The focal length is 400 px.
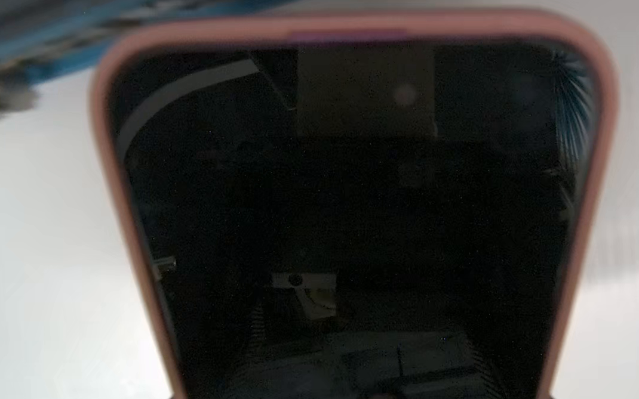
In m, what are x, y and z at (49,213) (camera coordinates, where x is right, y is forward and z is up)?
(-0.074, 0.120, -0.003)

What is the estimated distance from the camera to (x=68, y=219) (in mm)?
120

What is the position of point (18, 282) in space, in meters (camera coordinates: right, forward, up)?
(-0.088, 0.130, -0.023)

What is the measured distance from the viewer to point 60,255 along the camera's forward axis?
12.5 centimetres

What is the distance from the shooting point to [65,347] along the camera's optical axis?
0.137 meters

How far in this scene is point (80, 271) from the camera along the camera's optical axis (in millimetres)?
126

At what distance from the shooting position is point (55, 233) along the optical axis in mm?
122

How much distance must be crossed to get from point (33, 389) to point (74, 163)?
80 mm

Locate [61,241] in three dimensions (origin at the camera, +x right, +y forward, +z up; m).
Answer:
(-0.072, 0.123, -0.011)

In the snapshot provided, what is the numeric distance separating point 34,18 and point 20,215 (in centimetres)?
8.3

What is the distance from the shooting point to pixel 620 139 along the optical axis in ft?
0.298

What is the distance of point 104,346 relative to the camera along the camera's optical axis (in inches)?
5.33

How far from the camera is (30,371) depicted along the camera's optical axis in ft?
0.469

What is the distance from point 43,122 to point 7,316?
63 millimetres

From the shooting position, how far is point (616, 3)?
81 millimetres
